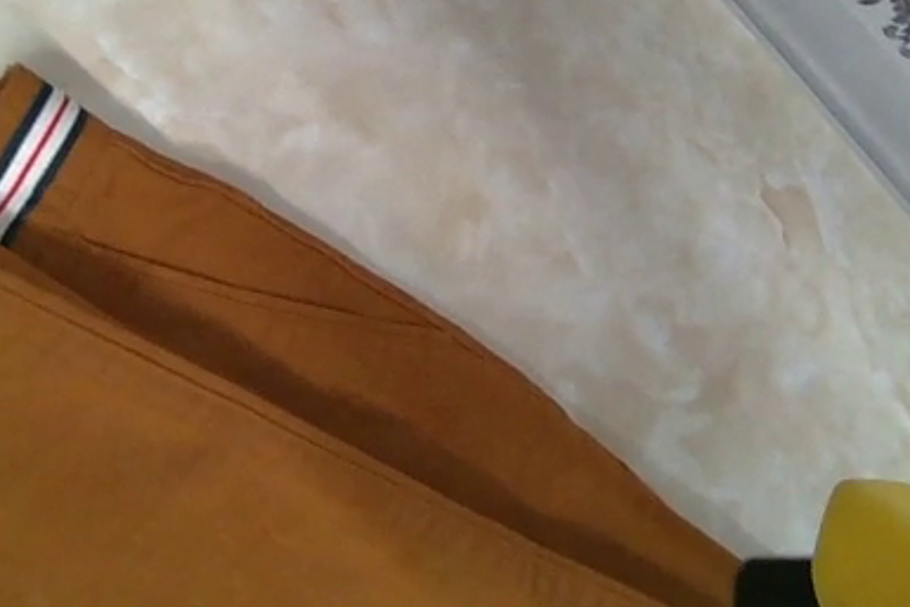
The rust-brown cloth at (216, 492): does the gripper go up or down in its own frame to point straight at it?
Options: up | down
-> down
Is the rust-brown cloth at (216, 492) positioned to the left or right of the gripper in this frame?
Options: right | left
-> left
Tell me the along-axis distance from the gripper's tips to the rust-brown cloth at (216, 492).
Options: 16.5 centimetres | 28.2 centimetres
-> 16.5 centimetres
